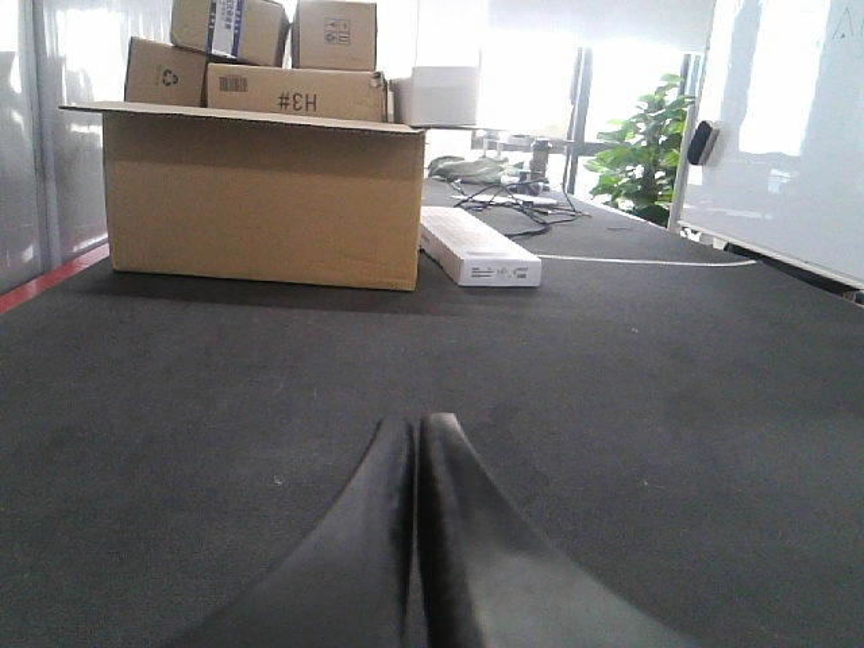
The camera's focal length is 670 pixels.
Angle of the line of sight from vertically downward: 72°
